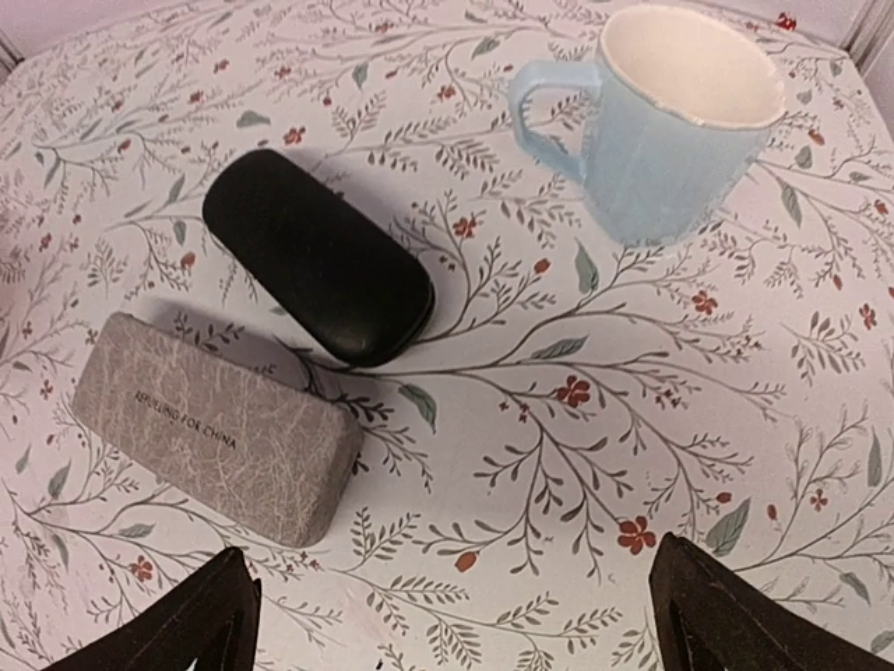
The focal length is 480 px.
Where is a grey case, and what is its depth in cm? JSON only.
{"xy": [261, 450], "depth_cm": 18.8}
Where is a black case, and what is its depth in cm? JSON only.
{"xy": [361, 294], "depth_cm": 21.2}
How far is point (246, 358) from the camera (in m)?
0.241
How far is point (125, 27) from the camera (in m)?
0.407
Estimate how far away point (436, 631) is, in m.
0.188
